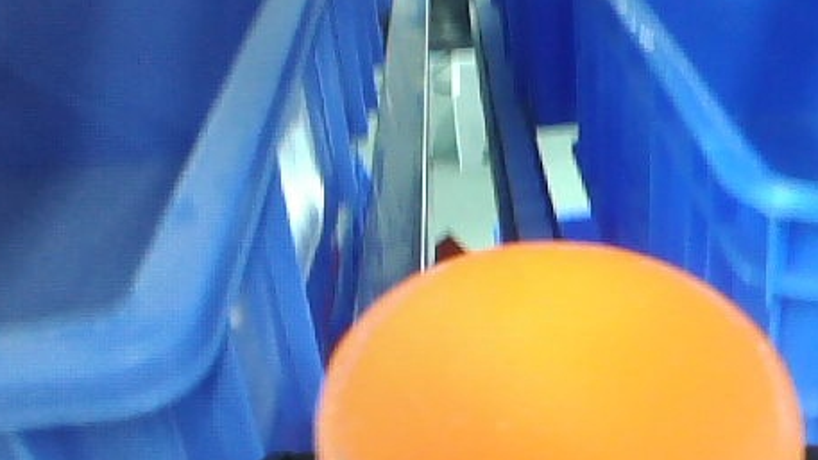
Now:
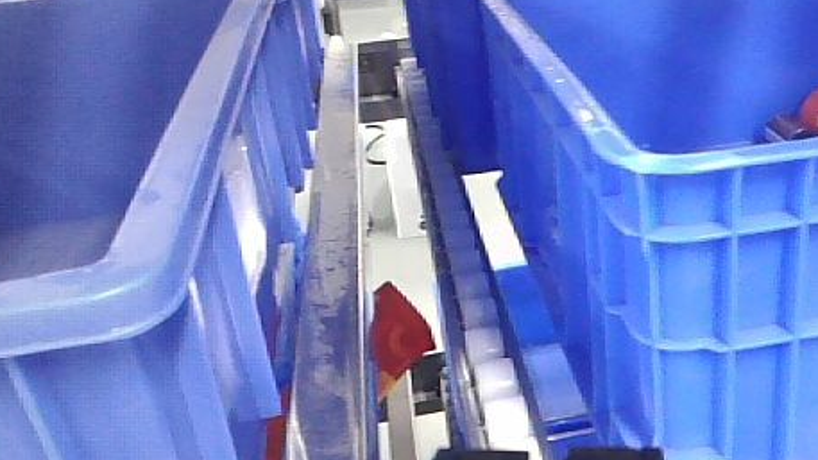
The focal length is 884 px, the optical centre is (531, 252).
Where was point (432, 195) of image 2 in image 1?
[501, 151]
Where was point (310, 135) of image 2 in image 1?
[375, 70]
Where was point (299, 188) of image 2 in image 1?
[362, 132]
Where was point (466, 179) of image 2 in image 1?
[538, 132]
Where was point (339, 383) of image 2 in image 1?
hidden
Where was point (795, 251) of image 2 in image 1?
out of view
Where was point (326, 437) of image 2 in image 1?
hidden
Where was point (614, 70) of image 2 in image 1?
[713, 29]
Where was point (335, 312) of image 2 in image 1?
hidden
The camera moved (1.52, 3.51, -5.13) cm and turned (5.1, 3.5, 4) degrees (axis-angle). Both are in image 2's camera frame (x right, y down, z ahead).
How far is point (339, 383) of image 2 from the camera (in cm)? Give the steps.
Same point in image 1: hidden, so can't triangulate
Depth ~ 43.8 cm
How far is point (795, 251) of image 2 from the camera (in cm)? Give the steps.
Same point in image 1: out of view, so can't triangulate
Depth ~ 32.5 cm
